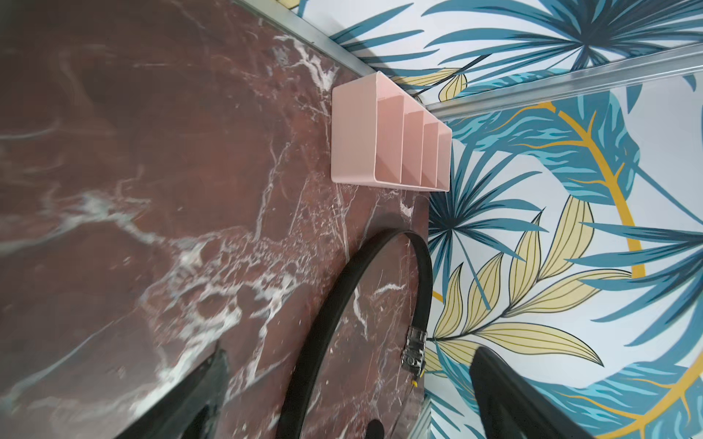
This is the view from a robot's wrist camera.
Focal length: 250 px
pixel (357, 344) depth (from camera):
40.2 centimeters
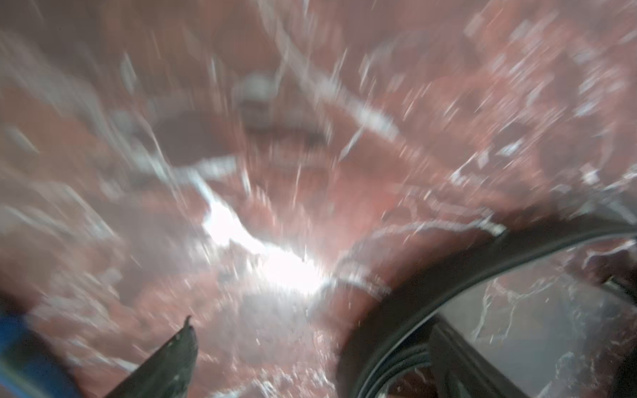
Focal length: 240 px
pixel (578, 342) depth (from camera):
23.7 centimeters
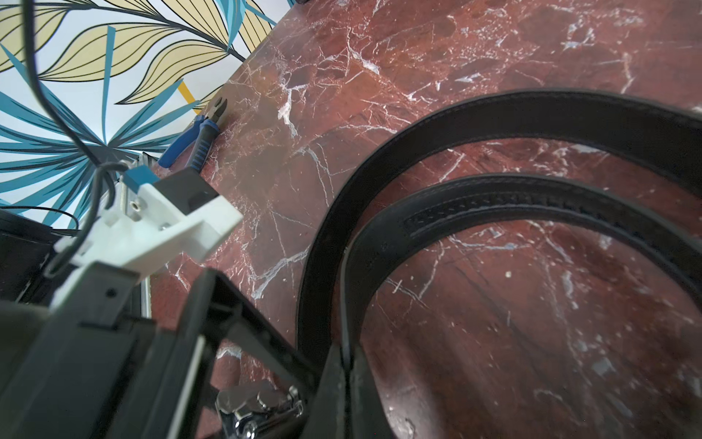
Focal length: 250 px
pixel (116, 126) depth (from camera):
46.7 centimeters
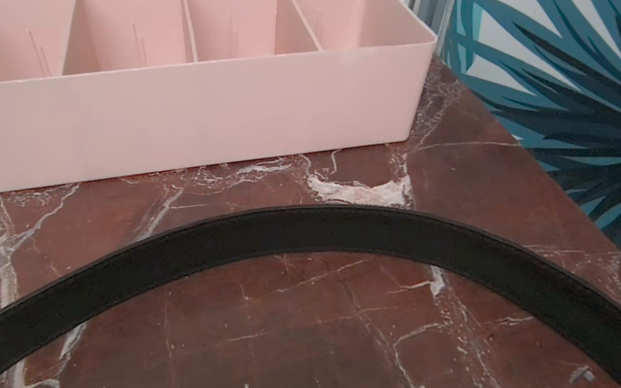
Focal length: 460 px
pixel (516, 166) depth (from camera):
32.9 centimeters
